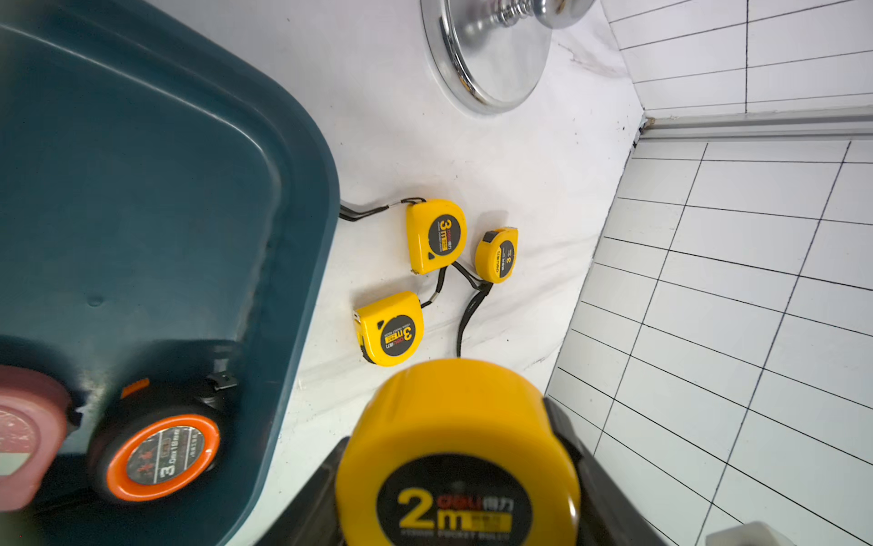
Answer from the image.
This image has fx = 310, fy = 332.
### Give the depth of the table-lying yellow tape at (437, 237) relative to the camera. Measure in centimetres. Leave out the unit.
27.0

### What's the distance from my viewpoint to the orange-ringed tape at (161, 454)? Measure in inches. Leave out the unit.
6.3

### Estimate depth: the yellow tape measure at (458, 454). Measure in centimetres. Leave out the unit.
6.0

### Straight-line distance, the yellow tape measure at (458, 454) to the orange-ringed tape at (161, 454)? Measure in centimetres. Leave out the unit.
19.0

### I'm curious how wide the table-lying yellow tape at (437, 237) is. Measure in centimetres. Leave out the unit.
5.7

